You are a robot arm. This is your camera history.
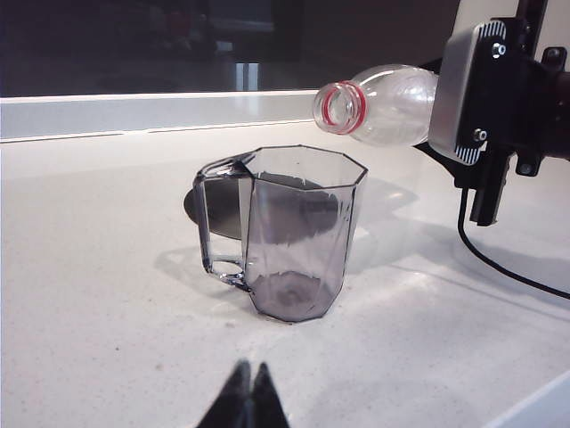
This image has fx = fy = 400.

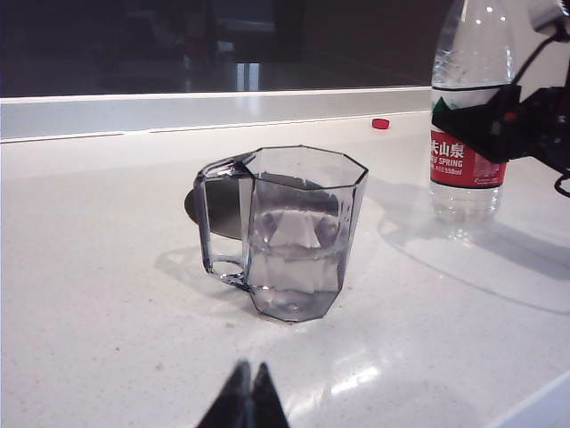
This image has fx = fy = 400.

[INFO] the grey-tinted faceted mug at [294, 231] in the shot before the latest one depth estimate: 24.2 centimetres
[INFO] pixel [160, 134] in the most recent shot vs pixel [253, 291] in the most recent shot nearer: pixel [253, 291] in the most recent shot
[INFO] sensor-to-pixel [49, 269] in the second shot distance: 30.6 centimetres
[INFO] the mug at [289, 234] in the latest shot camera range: 24.4 centimetres
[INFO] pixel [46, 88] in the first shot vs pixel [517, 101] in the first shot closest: pixel [517, 101] in the first shot
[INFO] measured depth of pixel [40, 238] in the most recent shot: 34.4 centimetres
